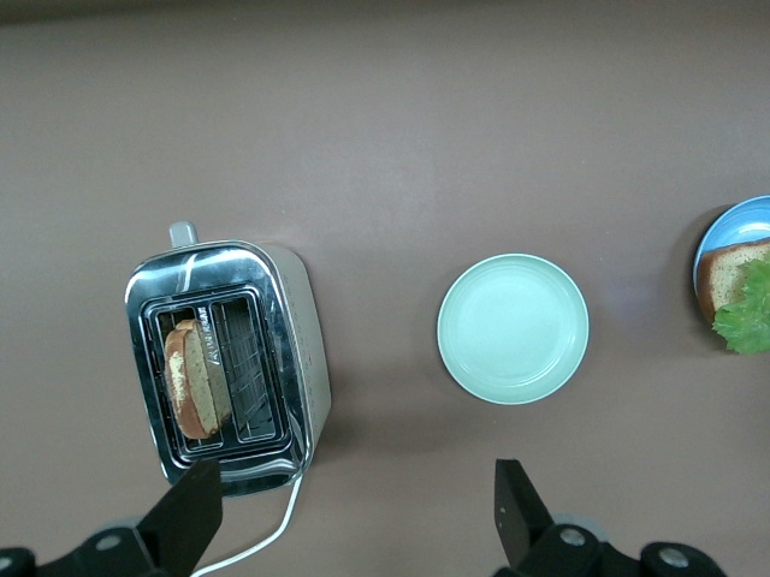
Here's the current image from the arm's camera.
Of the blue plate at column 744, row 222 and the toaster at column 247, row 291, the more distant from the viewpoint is the blue plate.
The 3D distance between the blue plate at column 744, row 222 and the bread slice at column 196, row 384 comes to 690 mm.
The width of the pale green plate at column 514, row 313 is 197 mm.
